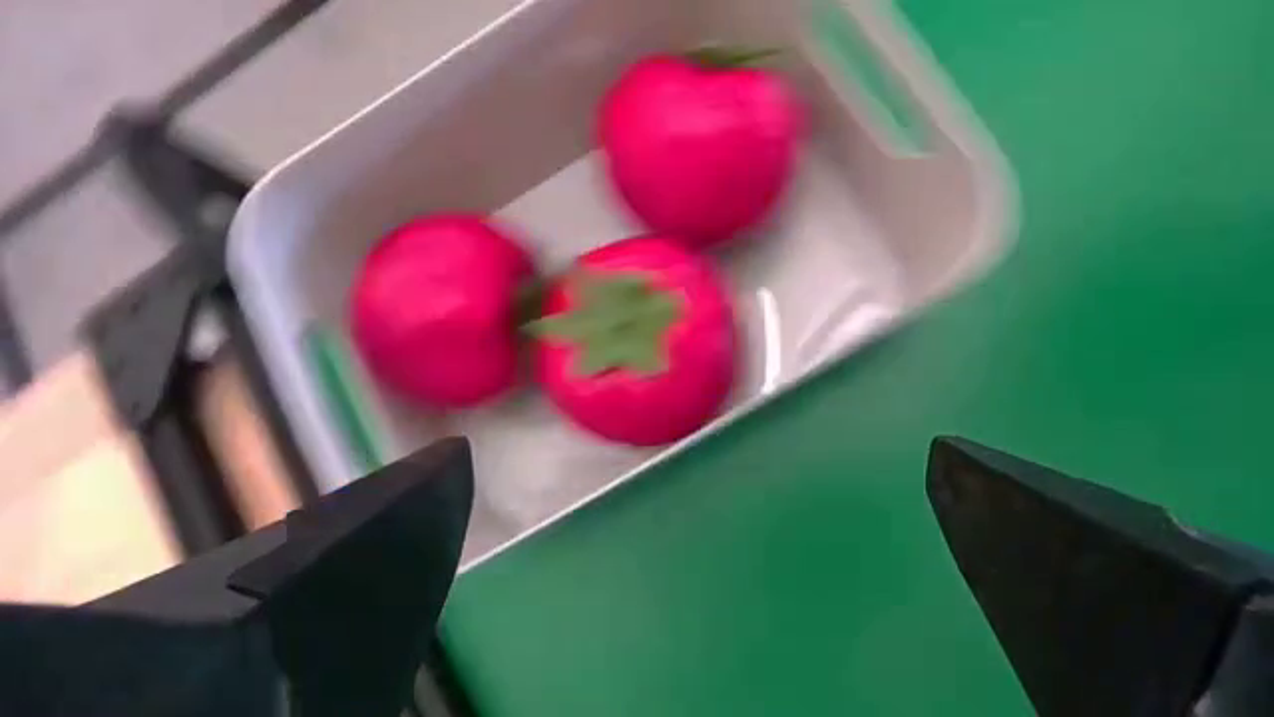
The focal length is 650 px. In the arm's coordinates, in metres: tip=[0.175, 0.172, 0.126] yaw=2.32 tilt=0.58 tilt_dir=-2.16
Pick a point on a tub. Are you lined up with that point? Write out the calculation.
Tub: at (299, 259)
Where the gripper would land: (725, 493)
Offset right in the picture ≈ -0.136 m
Offset up in the picture ≈ 0.076 m
Picture right, in the arm's axes = (cos(yaw), sin(yaw)) = (cos(2.32), sin(2.32)) = (-0.681, 0.732)
Picture up, in the arm's axes = (-sin(yaw), cos(yaw)) = (-0.732, -0.681)
Move = offset right * picture right + offset up * picture up = -0.136 * (-0.681, 0.732) + 0.076 * (-0.732, -0.681) = (0.037, -0.151) m
Goal = tip + move = (0.175, 0.172) + (0.037, -0.151) = (0.212, 0.021) m
Distance to move = sqrt(0.037^2 + (-0.151)^2) = 0.155 m
Lined up (within 0.02 m)? 0.155 >= 0.02, so no
